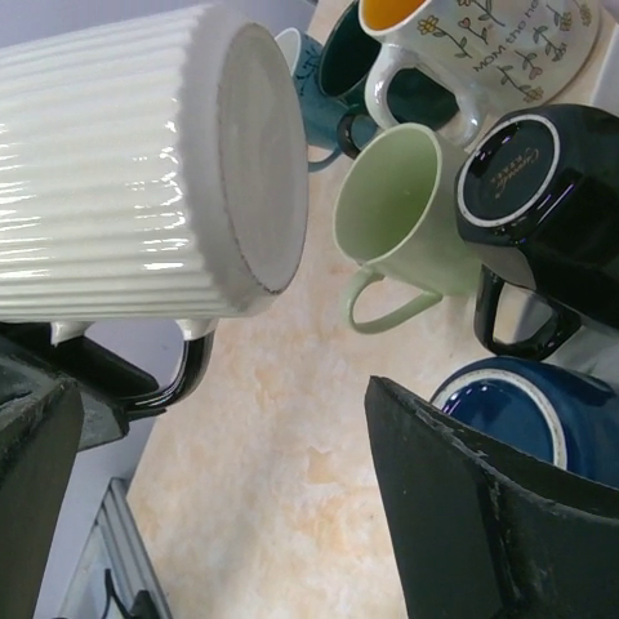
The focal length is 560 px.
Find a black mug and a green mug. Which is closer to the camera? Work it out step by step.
Black mug: at (604, 225), depth ≈ 20.1 cm
Green mug: at (383, 196), depth ≈ 36.9 cm
Depths: 20.1 < 36.9
Answer: black mug
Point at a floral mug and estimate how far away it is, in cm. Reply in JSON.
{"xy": [501, 48], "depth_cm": 31.5}
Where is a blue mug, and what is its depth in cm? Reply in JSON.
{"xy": [592, 426], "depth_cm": 19.9}
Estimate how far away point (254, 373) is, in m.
0.567
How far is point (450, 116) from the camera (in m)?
0.417
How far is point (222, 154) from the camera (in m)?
0.120
